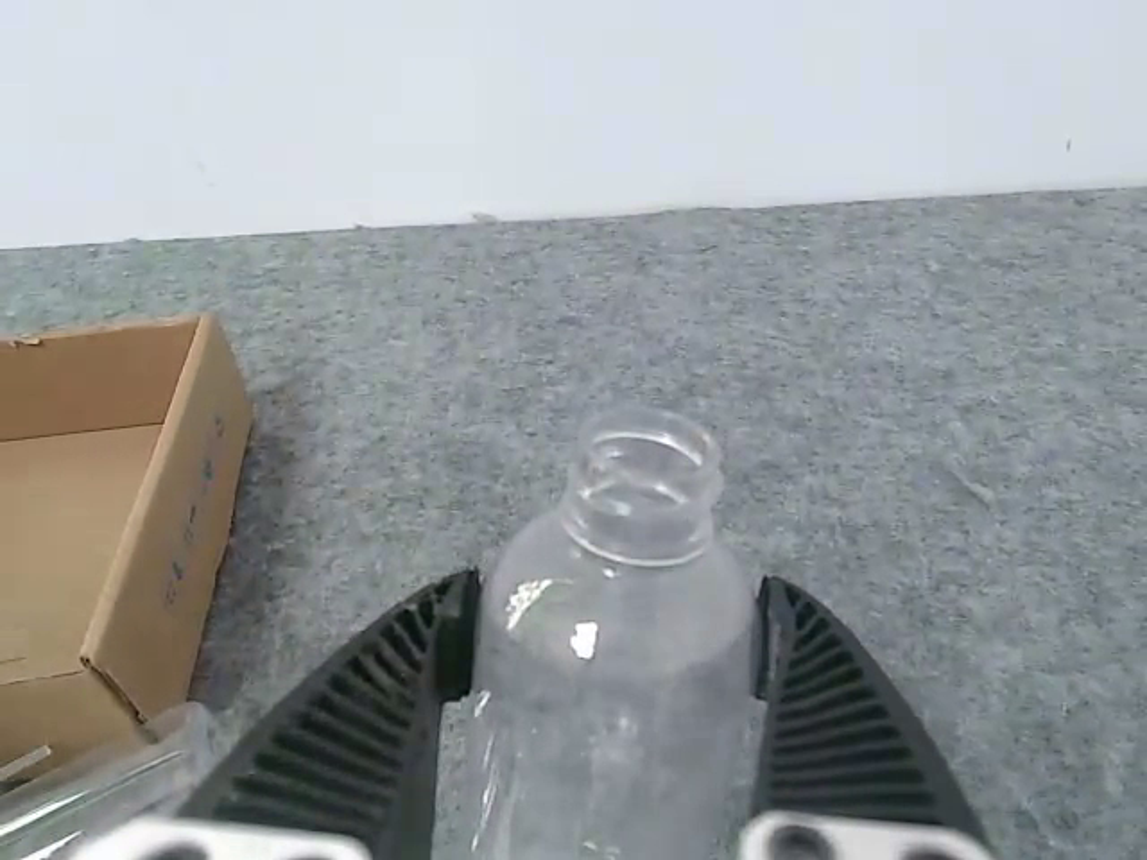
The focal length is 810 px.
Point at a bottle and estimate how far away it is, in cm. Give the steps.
Position in the image: (615, 662)
Edges: (480, 629), (757, 642)
Size in pixels = √((757 − 480)² + (642 − 629)²) = 277 px
True size ≈ 4.1 cm
Distance from the camera = focal length × true size / size in pixels = 810 × 4.1 / 277 = 12.0 cm
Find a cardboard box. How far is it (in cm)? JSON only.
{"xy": [126, 421], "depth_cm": 30.2}
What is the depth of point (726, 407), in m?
0.292
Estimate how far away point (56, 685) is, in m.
0.183
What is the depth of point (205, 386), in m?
0.255
